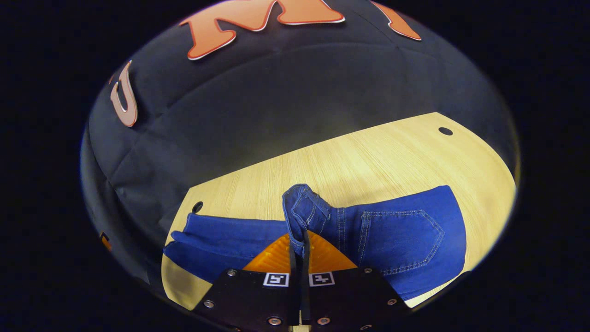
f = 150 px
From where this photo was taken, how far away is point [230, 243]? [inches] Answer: Point [230, 243] sits about 9.6 inches away.
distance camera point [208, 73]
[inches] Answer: That's 8.7 inches.
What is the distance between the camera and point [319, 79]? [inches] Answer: I'd say 11.1 inches.
